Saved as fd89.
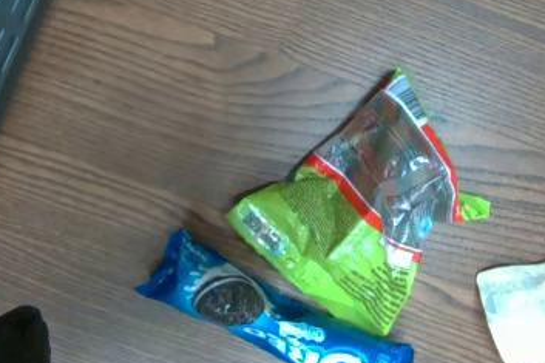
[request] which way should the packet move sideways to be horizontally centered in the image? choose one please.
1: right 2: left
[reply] 2: left
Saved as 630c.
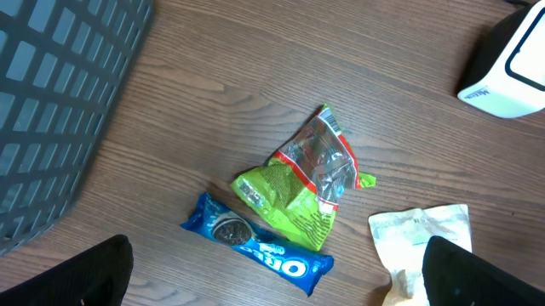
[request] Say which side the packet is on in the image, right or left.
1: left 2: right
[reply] 2: right
